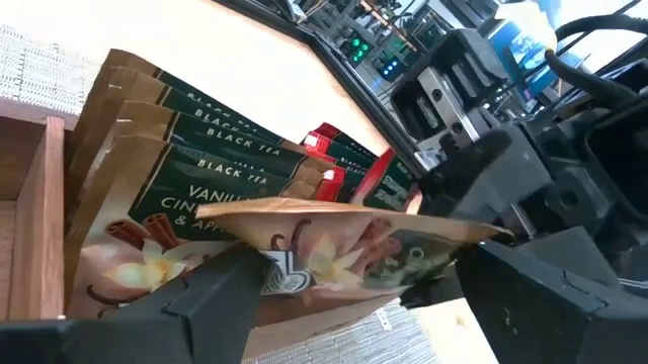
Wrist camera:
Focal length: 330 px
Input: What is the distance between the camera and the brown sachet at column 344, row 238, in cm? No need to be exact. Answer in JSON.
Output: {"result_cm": 9}
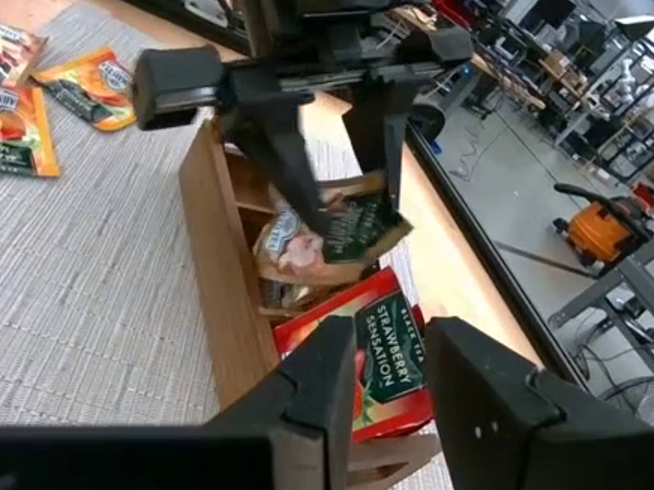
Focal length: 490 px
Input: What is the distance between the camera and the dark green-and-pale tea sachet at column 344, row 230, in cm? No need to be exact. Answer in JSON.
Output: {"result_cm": 24}
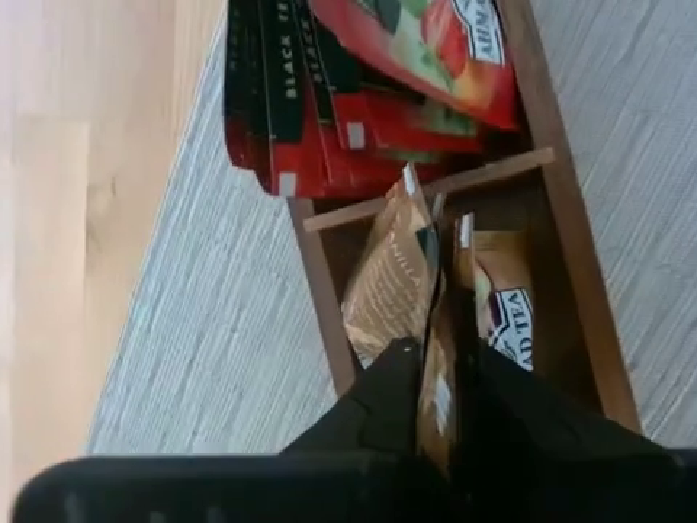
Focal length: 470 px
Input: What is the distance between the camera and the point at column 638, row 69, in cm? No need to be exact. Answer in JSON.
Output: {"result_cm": 14}
